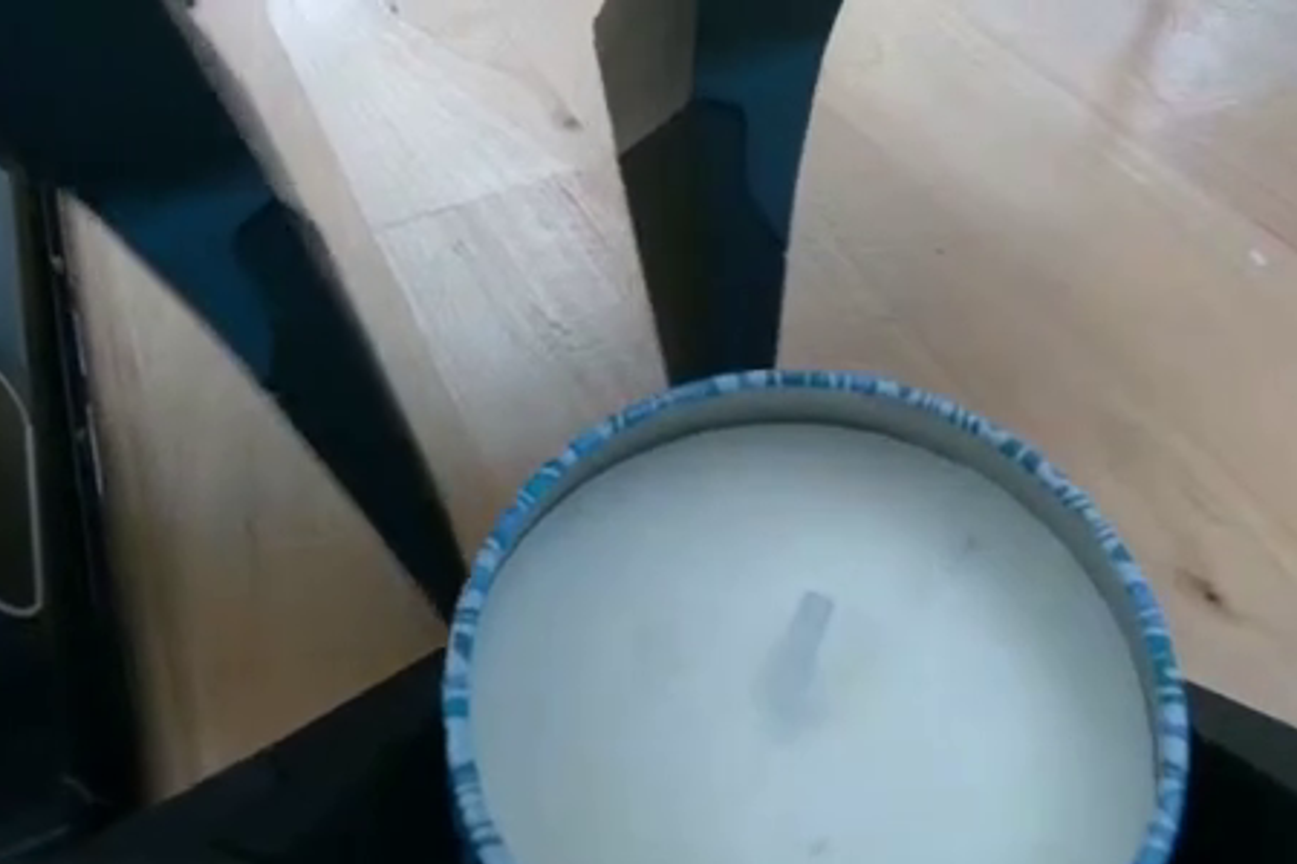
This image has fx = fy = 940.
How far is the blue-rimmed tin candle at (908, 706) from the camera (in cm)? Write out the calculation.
True size ≈ 6.1 cm
Opposite edges: (446, 706), (1182, 706)
Size in the image = 1182 - 446 = 736 px
Depth = focal length · true size / size in the image = 940 · 6.1 / 736 = 7.8 cm
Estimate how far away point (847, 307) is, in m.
0.154
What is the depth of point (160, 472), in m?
0.139
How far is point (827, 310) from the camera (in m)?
0.154
